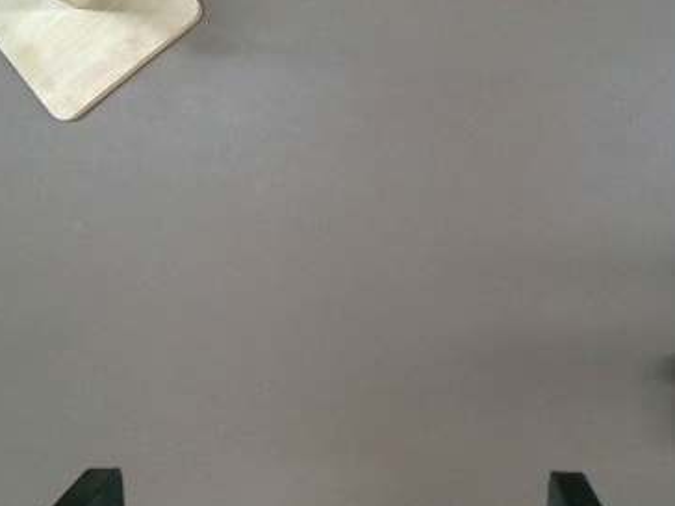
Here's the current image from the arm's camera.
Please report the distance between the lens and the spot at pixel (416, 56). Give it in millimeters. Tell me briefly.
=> The depth is 613 millimeters.
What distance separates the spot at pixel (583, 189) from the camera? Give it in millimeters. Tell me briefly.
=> The camera is 615 millimeters from the spot at pixel (583, 189).
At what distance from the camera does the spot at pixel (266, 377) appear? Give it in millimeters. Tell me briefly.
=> Depth: 657 millimeters.
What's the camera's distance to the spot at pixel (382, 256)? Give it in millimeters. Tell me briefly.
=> The spot at pixel (382, 256) sits about 636 millimeters away.
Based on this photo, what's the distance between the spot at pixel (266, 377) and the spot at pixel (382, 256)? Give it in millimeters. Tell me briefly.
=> Straight line: 152 millimeters.
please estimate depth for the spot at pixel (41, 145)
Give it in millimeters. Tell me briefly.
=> I'd say 649 millimeters.
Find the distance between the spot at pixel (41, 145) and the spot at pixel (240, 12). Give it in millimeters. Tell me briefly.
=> Straight line: 212 millimeters.
